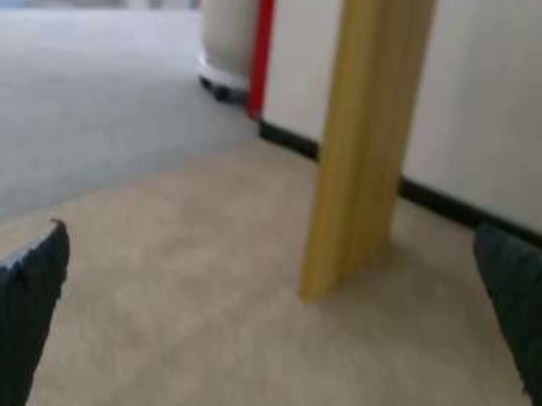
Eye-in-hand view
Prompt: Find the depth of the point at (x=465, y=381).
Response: 86.1 cm.

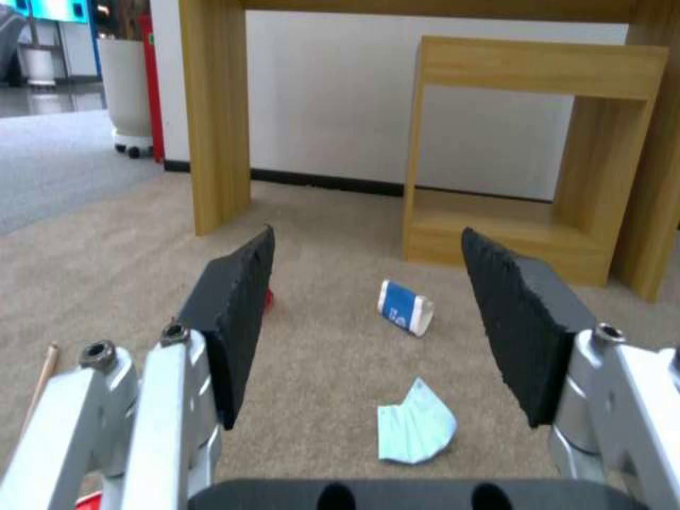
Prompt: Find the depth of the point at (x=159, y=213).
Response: 131.0 cm.

